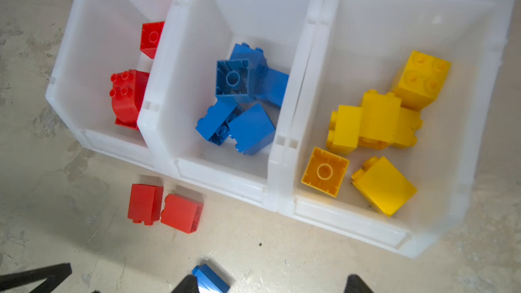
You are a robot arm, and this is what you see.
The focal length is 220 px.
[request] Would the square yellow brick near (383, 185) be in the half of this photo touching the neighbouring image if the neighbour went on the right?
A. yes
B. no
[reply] A
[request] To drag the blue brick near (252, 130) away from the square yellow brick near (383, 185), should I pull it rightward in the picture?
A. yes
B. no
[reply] B
